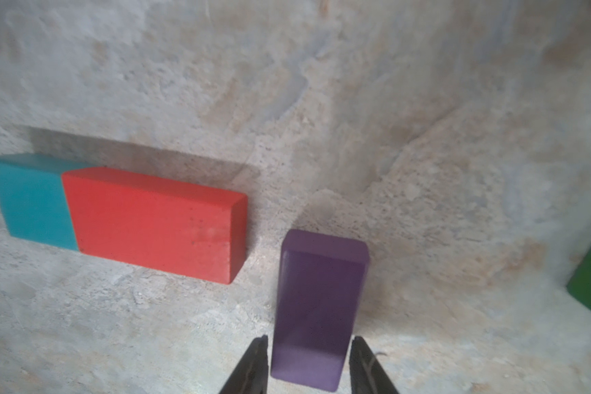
1. If we only count the gripper's forward direction, how far is the red block at (157, 223) from the fingertips?
0.007 metres
2. Determine the displacement, expressed in the gripper frame, that brings the fingertips to the teal block at (41, 189).
(a) left by 0.095 metres, down by 0.059 metres, forward by 0.013 metres (b) right by 0.095 metres, down by 0.059 metres, forward by 0.013 metres (c) right by 0.095 metres, up by 0.059 metres, forward by 0.013 metres (d) left by 0.095 metres, up by 0.059 metres, forward by 0.013 metres
d
3. What's the sideways correction so the jaws line up with the red block at (157, 223)?
(a) left by 0.053 metres (b) right by 0.053 metres
a
4. Using the camera on my hand, how far up or down is the purple block at (307, 366) from where I point?
Down by 0.006 metres
5. Tell me the up/down offset of the red block at (157, 223) relative to the end effector's line of sight in the wrist image.
(a) down by 0.050 metres (b) up by 0.050 metres
b
